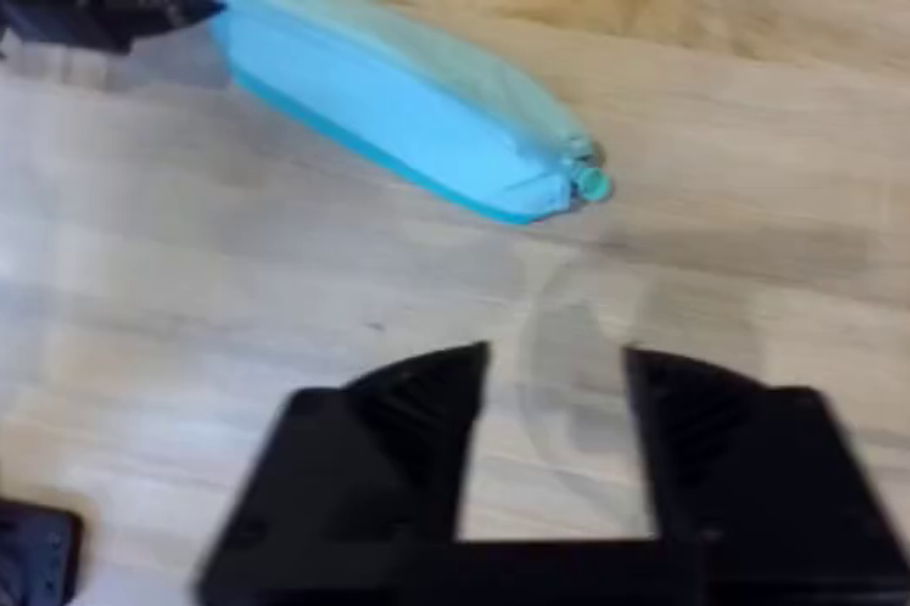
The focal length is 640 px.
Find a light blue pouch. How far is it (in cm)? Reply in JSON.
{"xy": [405, 93], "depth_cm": 33.9}
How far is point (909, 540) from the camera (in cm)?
41.4
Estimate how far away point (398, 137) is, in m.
0.365
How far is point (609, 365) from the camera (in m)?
0.417
